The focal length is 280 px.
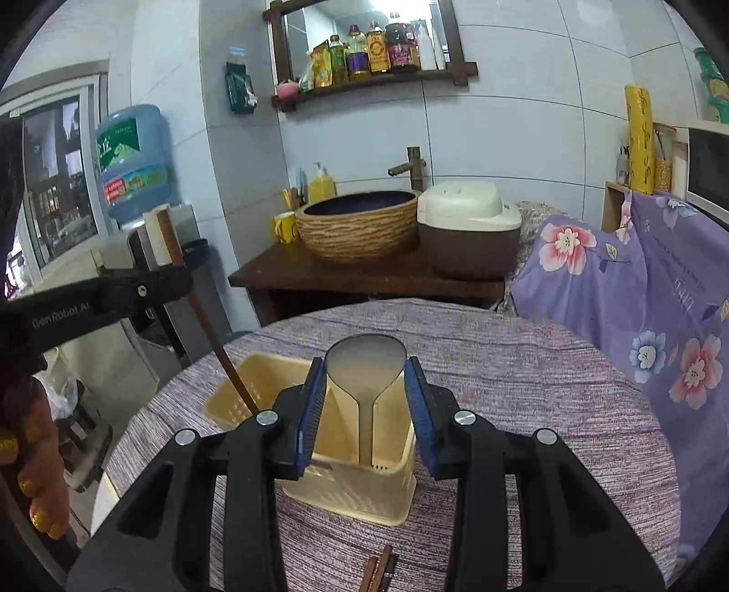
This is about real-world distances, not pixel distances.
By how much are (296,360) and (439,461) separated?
15.7 cm

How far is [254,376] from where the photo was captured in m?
0.207

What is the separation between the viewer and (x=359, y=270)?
70.7 cm

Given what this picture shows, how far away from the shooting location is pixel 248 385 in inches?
7.97

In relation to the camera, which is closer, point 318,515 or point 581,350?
point 318,515

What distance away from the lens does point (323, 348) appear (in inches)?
17.75

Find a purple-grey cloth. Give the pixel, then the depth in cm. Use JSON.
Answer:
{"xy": [524, 387], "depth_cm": 30.8}

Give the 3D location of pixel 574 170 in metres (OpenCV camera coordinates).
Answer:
(0.755, -0.445, 0.729)

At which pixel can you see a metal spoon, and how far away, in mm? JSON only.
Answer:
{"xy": [360, 383], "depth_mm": 120}

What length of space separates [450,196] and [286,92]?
772 mm

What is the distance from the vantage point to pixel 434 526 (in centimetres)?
18.7

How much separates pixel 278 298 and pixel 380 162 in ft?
2.007

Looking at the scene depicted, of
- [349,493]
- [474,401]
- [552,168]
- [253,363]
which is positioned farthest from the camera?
[552,168]

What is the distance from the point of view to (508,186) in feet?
2.815

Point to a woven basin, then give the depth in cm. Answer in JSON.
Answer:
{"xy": [358, 228], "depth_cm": 65.4}

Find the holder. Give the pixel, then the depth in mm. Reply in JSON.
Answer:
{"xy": [346, 492], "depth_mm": 161}

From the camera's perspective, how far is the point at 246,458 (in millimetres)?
60

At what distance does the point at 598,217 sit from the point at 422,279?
0.826m

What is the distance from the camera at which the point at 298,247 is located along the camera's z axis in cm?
95.8

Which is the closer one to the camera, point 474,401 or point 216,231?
point 474,401

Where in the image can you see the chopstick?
(205, 328)

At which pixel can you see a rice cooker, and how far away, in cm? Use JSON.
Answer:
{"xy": [469, 228], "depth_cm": 50.4}

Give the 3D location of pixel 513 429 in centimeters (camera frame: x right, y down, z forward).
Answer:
(17.0, 15.6, 26.3)
